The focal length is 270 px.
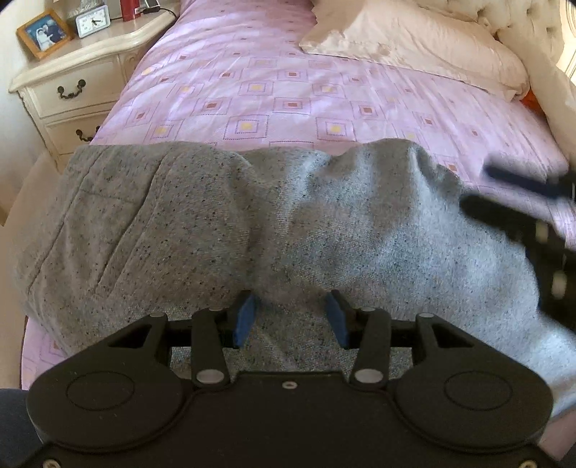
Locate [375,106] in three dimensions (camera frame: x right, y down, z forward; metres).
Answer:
(0.098, -0.150, 0.272)

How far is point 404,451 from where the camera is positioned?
36 millimetres

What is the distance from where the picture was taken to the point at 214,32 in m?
0.359

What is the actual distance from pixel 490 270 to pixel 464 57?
1.689 feet

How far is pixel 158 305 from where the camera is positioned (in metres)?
0.118

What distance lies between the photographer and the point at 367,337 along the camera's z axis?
0.077 m

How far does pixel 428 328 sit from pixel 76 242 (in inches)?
7.40

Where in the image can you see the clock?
[93, 21]

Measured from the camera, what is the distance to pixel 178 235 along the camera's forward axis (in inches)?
5.36

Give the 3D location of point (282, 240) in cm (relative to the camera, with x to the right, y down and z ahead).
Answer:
(-0.4, 0.2, 14.1)

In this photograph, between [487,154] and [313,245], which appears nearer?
[313,245]

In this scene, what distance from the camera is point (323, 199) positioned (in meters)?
0.157

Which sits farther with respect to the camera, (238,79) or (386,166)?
(238,79)

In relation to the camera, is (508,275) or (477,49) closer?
(508,275)

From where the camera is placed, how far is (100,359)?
0.179 feet

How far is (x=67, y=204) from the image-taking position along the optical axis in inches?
5.48

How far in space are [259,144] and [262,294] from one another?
0.135 metres

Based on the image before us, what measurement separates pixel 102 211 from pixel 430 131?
32.4 centimetres
